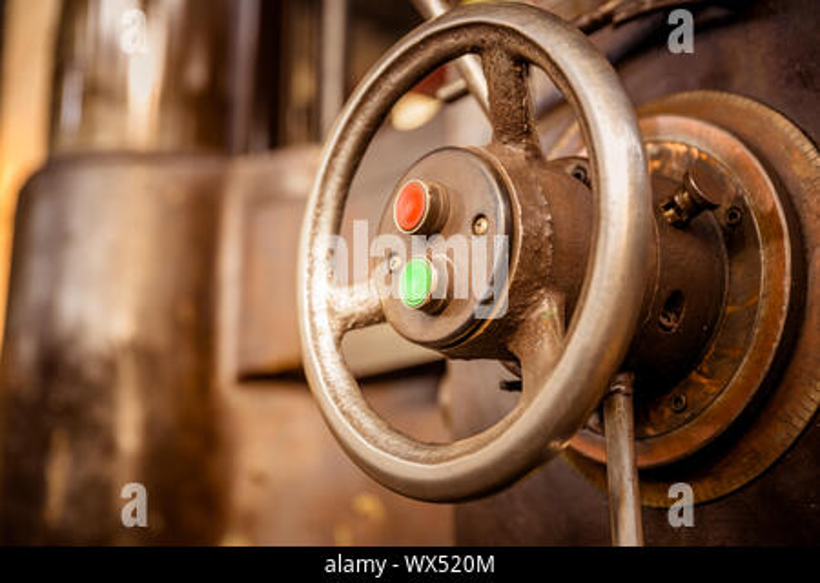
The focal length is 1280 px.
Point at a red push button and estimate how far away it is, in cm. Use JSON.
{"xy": [412, 206], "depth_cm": 55.5}
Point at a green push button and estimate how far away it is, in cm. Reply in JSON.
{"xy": [416, 283], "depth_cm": 54.8}
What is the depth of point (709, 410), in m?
0.61
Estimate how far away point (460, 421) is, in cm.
76.5
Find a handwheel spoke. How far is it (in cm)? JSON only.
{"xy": [511, 101], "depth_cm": 55.6}
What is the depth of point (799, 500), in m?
0.59
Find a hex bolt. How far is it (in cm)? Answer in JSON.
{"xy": [697, 194], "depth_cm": 58.5}
